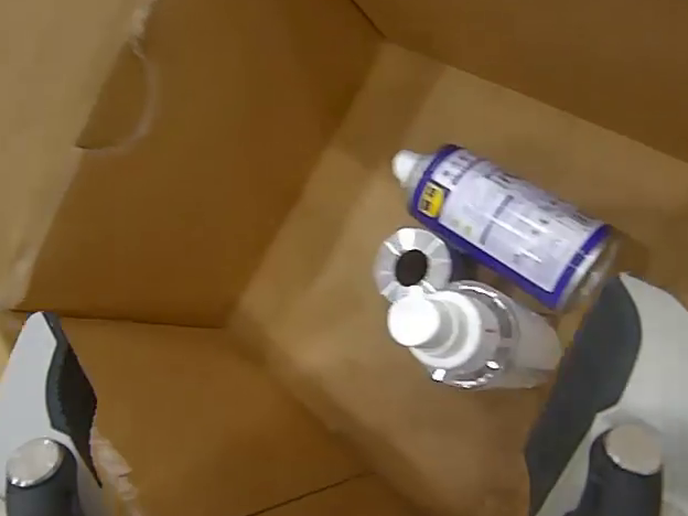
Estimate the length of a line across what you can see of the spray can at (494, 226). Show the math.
True size ≈ 4.3 cm
Edges: (477, 259), (521, 179)
Size in pixels = √((521 − 477)² + (259 − 179)²) = 91 px
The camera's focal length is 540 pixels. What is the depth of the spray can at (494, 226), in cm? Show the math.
Distance = focal length × true size / size in pixels = 540 × 4.3 / 91 = 25.5 cm
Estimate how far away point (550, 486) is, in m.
0.081
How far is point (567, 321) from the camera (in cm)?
26.0
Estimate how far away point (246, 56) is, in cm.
27.5
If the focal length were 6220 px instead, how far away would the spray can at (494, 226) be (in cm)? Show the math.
Distance = focal length × true size / size in pixels = 6220 × 4.3 / 91 = 293.9 cm
